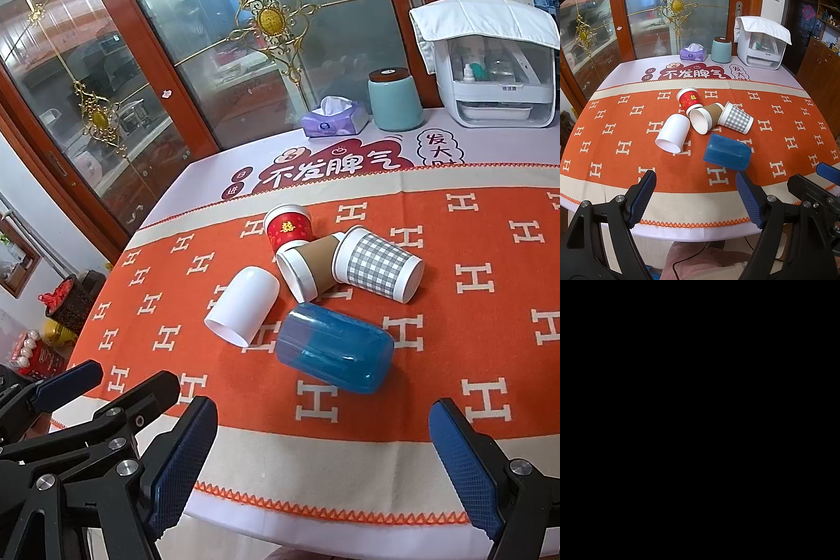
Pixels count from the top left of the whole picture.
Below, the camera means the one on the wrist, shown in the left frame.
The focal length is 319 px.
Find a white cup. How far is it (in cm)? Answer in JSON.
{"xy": [244, 302], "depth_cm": 38.9}
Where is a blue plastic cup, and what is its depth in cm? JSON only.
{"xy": [336, 347], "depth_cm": 30.4}
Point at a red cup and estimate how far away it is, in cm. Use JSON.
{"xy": [289, 228], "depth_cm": 42.8}
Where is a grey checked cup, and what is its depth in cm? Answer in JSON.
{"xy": [379, 266], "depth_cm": 34.6}
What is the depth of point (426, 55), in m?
0.551
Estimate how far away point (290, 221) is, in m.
0.433
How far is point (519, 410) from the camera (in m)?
0.268
